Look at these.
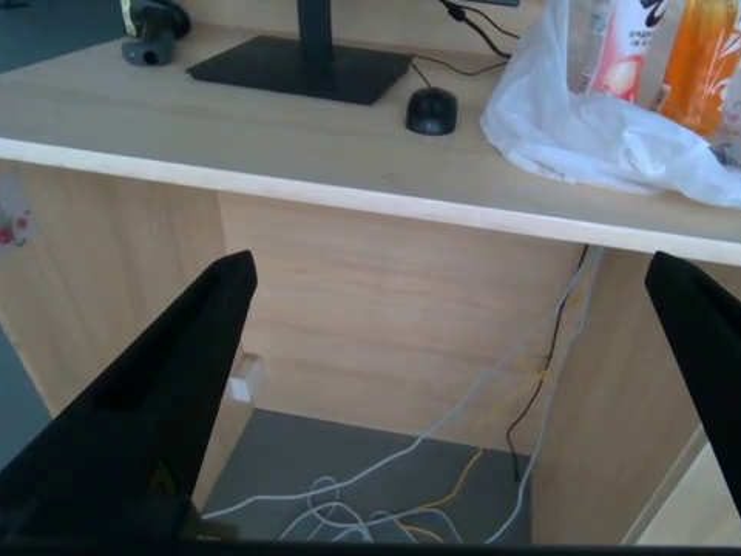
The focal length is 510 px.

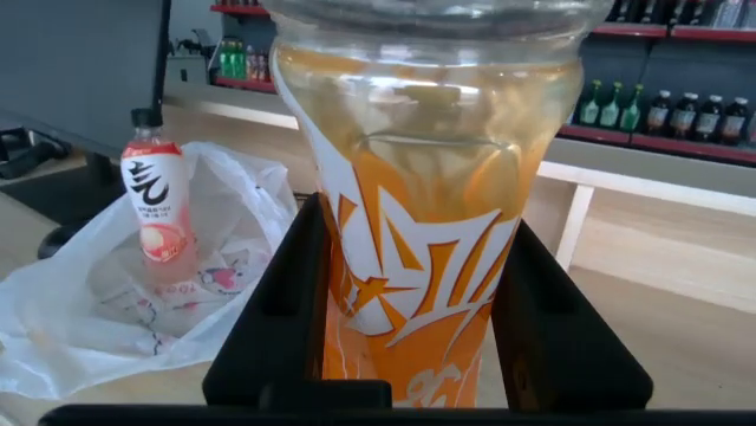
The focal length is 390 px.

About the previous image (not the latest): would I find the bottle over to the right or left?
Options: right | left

right

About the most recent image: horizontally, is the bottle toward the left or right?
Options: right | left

left

